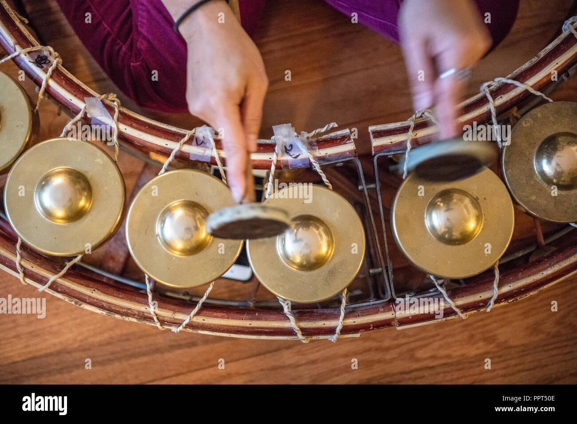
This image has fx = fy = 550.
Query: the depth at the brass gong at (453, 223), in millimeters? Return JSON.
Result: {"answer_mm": 624}
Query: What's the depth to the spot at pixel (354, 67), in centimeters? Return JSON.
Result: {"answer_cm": 82.3}
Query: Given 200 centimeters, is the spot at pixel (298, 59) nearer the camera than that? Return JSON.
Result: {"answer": true}
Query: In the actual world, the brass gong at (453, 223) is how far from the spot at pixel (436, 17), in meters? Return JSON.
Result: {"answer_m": 0.224}
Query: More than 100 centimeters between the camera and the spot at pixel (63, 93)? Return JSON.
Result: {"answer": false}
